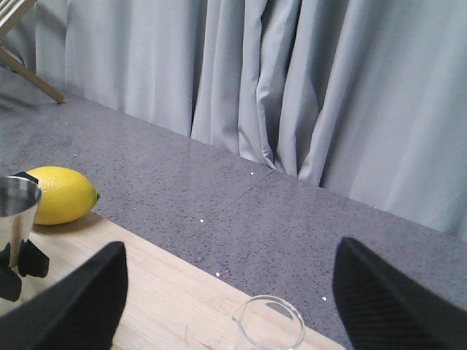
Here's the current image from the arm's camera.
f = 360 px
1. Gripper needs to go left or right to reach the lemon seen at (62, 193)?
Left
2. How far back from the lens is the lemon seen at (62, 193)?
379 millimetres
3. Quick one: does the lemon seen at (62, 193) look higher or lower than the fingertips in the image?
Higher
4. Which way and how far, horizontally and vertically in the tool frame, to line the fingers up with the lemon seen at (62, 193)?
180 millimetres left; 88 millimetres down
